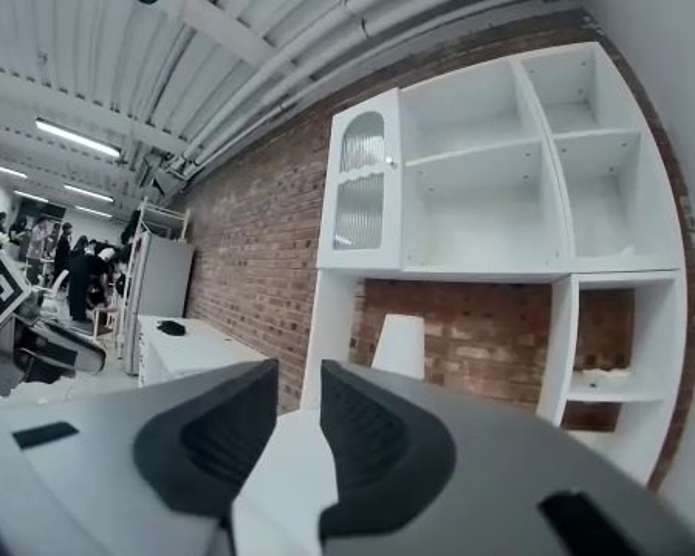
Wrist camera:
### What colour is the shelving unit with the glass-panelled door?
The shelving unit is white.

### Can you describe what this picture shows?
A gripper with dark jaws faces a white shelving unit against a brick wall, with people in the background of a large room.

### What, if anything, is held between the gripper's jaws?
Nothing

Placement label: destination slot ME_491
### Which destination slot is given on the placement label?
ME_491

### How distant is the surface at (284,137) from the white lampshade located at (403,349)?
Around 6.0 feet.

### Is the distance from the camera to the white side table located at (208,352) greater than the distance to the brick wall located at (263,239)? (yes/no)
No.

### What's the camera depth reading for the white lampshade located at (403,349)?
Around 2.2 feet.

